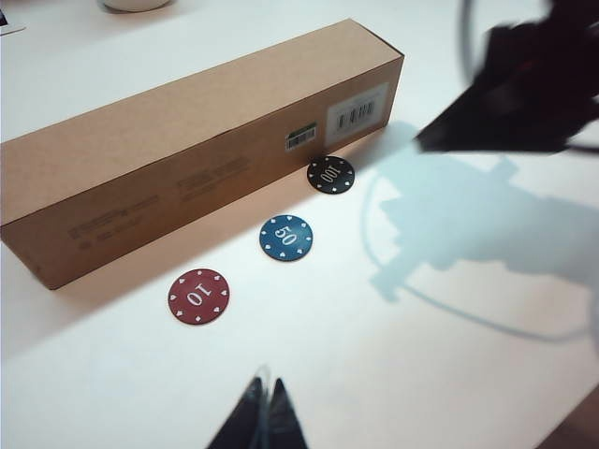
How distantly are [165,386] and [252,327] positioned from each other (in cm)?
5.9

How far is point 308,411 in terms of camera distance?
0.787ft

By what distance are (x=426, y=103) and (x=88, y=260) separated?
31.1cm

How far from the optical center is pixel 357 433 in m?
0.235

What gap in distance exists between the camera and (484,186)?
0.342m

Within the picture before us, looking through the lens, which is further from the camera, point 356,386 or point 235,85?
point 235,85

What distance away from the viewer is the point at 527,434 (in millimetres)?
238

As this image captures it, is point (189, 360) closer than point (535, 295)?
Yes

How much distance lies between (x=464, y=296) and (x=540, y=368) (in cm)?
5.9

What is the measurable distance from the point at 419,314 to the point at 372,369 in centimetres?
4.9

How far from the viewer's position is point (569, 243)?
1.031ft

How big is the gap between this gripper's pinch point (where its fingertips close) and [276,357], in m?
0.167

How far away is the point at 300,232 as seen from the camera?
1.004 feet

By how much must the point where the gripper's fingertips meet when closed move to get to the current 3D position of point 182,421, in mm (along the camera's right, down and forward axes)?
(-59, 69, 139)

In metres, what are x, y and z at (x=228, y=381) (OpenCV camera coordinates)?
(-0.046, 0.090, 0.247)

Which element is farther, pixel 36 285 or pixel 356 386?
pixel 36 285

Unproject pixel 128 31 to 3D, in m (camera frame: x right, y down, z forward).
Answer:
(-0.183, -0.199, 0.437)

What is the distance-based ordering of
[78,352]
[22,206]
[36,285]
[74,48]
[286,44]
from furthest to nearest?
1. [74,48]
2. [286,44]
3. [36,285]
4. [78,352]
5. [22,206]

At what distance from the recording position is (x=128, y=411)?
23.5 cm

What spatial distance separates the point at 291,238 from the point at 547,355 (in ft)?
0.588

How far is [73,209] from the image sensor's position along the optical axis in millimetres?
239

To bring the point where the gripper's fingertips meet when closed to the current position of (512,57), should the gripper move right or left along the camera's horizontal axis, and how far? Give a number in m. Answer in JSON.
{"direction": "right", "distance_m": 0.098}

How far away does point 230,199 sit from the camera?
1.040ft

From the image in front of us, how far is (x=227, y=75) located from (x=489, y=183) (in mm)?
220

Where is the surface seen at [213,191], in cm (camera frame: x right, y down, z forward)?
(-6.6, -2.4, 29.9)

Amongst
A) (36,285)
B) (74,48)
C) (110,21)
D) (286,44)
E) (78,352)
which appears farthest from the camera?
(110,21)

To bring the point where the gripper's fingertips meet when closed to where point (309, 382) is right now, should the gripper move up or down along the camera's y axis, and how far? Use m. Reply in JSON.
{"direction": "down", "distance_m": 0.054}
